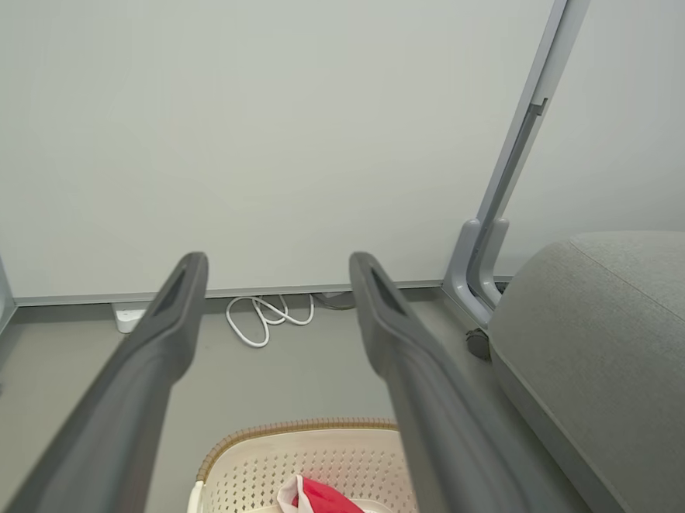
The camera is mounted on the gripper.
The spot at (579, 154) to the spot at (441, 290), how far? Give it in meters. Reply in plain English.
Answer: Straight line: 0.43m.
Depth of the spot at (662, 243) from the viewer? Give it in meters. Reply in plain English.
Answer: Depth: 0.59m.
Which one is more in the foreground, the spot at (256, 373) or the spot at (441, 290)? Reply in plain English.
Answer: Pretty sure it's the spot at (256, 373).
In this photo, does the spot at (579, 154) lie less than 1.3m from the point the shot was taken from?
Answer: yes
Under 0.3m from the camera, the spot at (455, 57)?
Answer: no
How far does the spot at (117, 305) lie from the point of view of this shot? Give it in meters. Reply in plain English.
Answer: About 0.72m from the camera.
